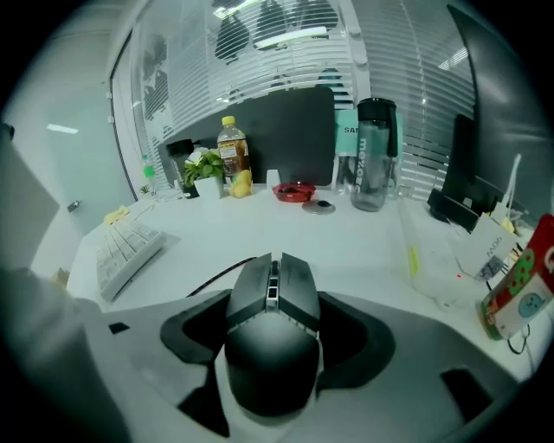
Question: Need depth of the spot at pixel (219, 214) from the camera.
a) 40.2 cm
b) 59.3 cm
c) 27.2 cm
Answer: c

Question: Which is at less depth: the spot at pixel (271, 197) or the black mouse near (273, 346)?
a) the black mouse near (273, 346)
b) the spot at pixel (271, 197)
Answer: a

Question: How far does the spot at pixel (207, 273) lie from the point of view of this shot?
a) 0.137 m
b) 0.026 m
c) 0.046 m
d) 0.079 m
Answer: a

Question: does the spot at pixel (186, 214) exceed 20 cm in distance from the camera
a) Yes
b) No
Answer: a

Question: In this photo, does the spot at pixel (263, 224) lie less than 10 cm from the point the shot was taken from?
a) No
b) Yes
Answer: a

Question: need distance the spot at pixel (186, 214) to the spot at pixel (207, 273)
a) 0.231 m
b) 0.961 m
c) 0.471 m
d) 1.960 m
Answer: a

